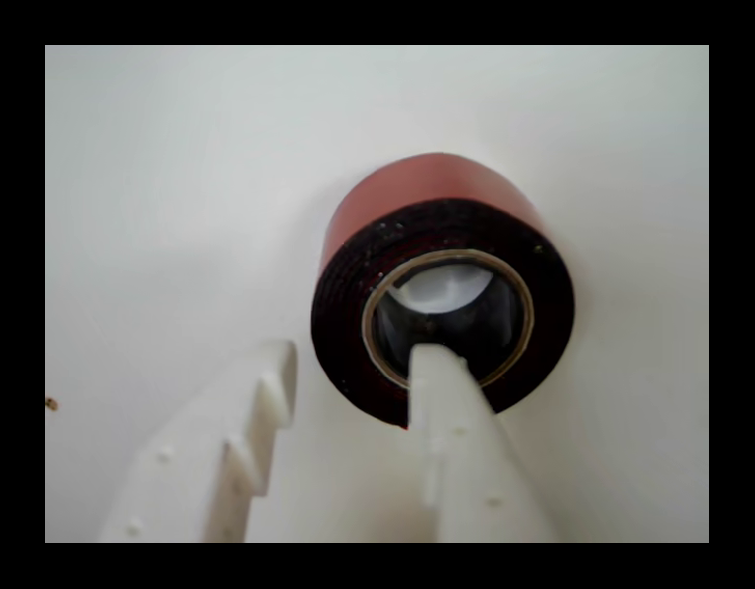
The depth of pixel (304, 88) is 4.9 inches.
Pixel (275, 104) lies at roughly 4.9 inches from the camera.
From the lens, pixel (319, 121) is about 5.0 inches away.
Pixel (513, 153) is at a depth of 4.9 inches.
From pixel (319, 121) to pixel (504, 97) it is 3.5 inches.
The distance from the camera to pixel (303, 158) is 5.1 inches.
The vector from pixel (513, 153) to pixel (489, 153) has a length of 0.4 inches.
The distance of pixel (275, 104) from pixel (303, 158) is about 1.1 inches.
